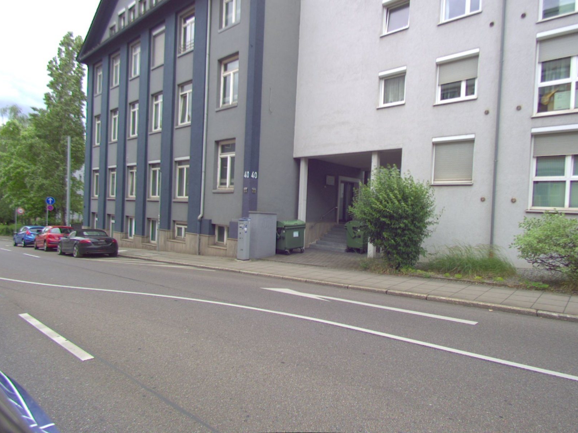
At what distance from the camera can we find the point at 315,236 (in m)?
18.2

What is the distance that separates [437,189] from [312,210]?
282 inches

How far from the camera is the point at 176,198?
19624 mm

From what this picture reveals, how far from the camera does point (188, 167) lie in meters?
18.9

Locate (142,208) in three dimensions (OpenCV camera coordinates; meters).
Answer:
(-8.64, -0.46, 21.69)

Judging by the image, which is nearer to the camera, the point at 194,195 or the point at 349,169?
the point at 194,195

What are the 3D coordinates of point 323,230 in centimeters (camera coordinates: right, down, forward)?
(183, 71, 1874)

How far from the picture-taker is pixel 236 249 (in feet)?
51.0

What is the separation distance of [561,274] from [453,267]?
106 inches

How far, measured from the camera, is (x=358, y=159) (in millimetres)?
17457

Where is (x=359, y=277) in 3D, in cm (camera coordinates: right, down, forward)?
(203, 170, 1027)

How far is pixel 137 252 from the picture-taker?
66.8 ft

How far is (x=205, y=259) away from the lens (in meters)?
15.8

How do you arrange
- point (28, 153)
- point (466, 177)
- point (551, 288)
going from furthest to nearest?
point (28, 153) > point (466, 177) > point (551, 288)

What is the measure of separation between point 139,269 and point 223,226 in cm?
464

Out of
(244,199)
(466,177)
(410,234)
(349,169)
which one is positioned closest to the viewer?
(410,234)

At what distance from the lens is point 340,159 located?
17.9 m

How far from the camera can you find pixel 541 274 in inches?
371

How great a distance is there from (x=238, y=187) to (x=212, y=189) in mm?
1955

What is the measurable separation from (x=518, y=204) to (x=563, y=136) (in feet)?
7.13

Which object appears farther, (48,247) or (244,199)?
(48,247)

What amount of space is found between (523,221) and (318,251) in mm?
9013

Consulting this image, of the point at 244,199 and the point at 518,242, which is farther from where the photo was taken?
the point at 244,199
